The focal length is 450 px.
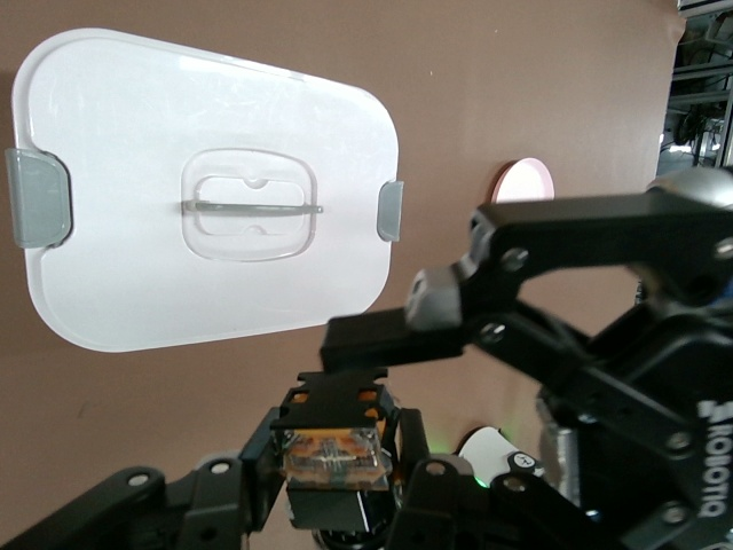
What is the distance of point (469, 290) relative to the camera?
111 mm

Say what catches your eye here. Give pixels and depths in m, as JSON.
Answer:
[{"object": "orange switch", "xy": [332, 455], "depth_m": 0.116}]

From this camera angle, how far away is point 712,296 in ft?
0.338

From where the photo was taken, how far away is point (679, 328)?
10.5 centimetres

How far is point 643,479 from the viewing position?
0.117 m

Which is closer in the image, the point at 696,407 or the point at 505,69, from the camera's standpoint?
the point at 696,407

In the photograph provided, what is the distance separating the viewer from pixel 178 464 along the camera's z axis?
1.823ft

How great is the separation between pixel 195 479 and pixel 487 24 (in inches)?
31.60

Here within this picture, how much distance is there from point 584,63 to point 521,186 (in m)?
0.312

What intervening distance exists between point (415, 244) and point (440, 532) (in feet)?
2.122

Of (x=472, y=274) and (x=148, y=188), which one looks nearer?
(x=472, y=274)

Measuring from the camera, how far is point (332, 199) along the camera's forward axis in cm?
43.5

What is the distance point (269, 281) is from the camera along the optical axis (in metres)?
0.414

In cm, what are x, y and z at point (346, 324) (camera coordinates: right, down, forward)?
(-0.7, 1.4, 14.1)

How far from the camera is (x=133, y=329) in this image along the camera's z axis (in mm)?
350

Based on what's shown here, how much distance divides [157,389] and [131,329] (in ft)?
0.672

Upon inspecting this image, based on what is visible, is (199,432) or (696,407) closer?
(696,407)

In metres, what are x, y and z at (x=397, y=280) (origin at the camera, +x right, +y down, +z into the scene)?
(0.045, 0.000, 0.714)
